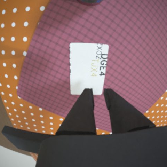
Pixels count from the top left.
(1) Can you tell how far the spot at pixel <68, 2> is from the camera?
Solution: About 9.9 centimeters
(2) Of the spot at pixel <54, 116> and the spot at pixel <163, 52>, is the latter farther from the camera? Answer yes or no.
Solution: No
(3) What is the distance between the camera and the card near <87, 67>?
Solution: About 14.8 centimeters
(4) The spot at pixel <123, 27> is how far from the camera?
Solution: About 11.9 centimeters
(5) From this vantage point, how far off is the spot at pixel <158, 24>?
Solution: About 11.1 centimeters
